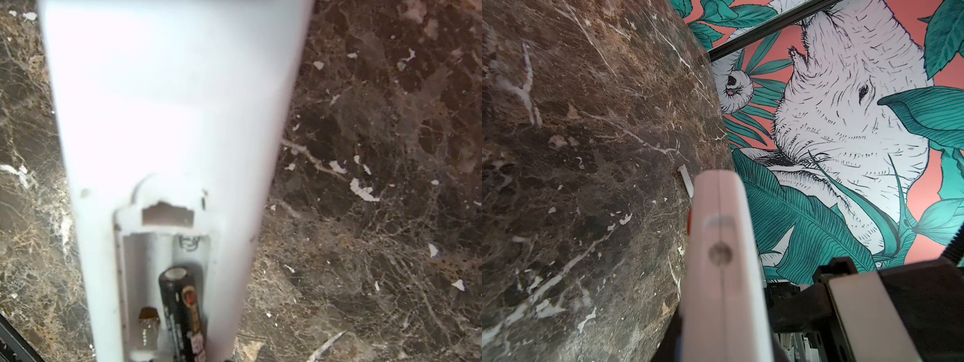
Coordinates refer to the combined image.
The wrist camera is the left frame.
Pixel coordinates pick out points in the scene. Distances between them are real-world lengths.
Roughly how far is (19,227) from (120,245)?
18.0 cm

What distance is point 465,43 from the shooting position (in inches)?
8.53

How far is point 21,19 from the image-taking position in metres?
0.186

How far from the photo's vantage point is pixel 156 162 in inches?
2.45

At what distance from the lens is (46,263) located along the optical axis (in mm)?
198

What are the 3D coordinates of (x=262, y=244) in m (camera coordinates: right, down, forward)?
(0.012, 0.041, 0.213)

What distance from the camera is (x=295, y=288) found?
21.8 cm

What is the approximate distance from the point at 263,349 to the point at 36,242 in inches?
6.98

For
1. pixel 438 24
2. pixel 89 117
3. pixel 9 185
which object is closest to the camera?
pixel 89 117

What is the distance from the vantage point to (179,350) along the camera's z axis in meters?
0.081

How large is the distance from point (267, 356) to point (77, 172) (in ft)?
0.672

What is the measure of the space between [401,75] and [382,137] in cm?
3.5

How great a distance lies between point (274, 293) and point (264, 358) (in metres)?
0.046

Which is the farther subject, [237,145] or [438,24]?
[438,24]

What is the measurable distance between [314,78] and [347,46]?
0.082 ft

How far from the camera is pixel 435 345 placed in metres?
0.230

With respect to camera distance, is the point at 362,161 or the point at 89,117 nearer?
the point at 89,117

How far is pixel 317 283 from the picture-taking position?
21.9 centimetres

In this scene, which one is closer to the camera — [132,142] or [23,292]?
[132,142]

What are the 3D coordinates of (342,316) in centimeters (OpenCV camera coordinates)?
(6.7, 8.8, 22.2)

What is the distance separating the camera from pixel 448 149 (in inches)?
8.69

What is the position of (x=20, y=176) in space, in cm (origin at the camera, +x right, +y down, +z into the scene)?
(-15.5, -0.3, 19.2)

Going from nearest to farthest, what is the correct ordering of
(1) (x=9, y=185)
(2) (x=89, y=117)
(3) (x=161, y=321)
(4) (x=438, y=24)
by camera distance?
(2) (x=89, y=117) → (3) (x=161, y=321) → (1) (x=9, y=185) → (4) (x=438, y=24)
